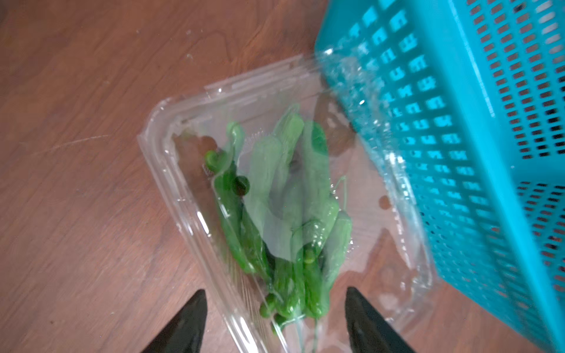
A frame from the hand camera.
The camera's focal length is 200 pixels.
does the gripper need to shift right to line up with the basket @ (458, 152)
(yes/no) Yes
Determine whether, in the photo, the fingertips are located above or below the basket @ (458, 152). Below
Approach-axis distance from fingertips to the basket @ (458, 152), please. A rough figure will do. 4 cm
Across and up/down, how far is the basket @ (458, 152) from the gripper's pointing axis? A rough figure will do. Right 10 cm / up 5 cm
